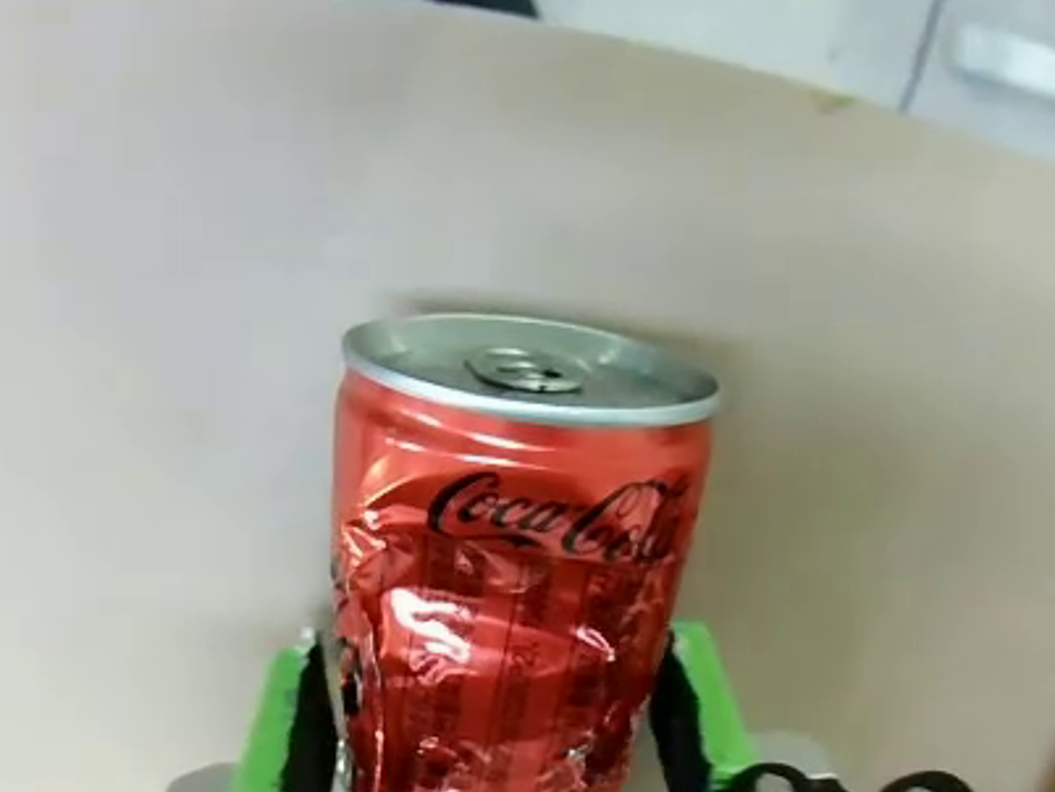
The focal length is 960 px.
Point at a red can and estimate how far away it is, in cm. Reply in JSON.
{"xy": [520, 455], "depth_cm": 10.7}
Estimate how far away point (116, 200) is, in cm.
15.3
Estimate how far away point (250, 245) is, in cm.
15.2
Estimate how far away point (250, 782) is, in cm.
11.0
